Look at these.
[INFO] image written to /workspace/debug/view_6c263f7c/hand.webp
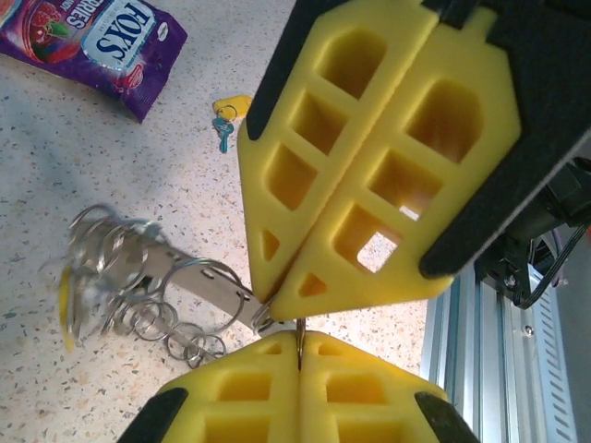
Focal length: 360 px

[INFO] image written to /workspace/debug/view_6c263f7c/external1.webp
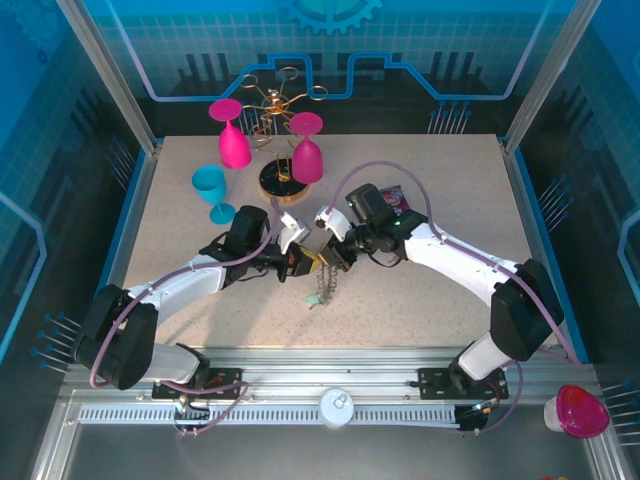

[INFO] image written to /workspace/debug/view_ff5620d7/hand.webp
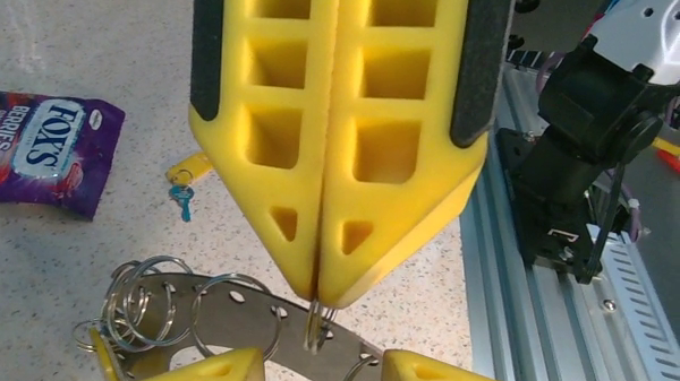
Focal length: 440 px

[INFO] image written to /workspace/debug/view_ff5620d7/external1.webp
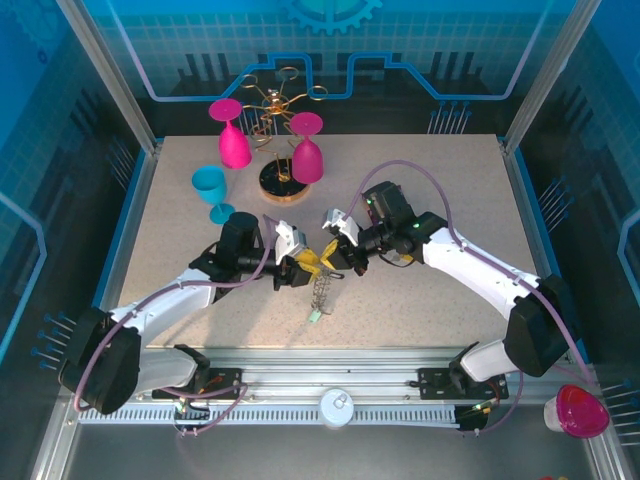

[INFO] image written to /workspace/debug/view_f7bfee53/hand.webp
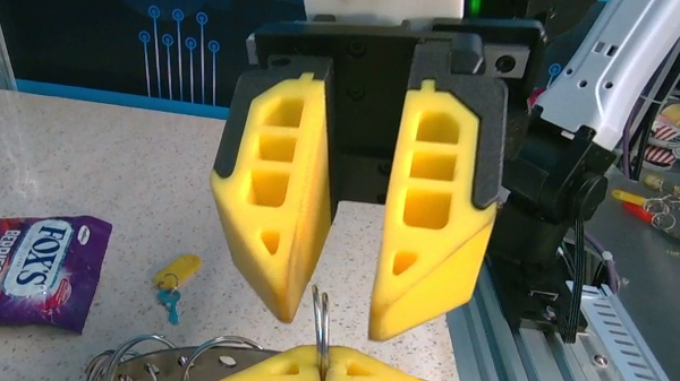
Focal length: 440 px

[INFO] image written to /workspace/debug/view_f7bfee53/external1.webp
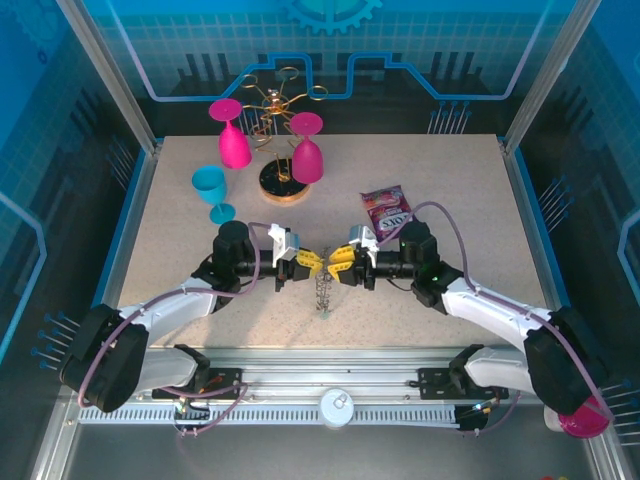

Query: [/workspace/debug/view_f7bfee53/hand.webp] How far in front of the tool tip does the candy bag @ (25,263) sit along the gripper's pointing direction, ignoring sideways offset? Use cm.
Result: 21.1
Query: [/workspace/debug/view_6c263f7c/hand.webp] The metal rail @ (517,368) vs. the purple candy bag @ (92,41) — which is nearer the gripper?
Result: purple candy bag
